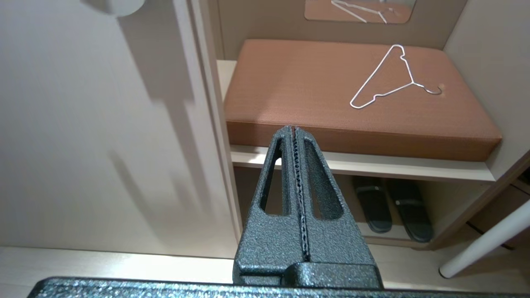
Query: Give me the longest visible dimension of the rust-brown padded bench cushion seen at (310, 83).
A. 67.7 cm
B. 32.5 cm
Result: A. 67.7 cm
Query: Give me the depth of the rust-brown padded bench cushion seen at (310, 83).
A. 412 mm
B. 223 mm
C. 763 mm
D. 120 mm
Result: C. 763 mm
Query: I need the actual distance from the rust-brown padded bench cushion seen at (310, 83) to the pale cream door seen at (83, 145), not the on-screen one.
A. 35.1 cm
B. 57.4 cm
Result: B. 57.4 cm
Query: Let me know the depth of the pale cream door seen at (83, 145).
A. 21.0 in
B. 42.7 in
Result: A. 21.0 in
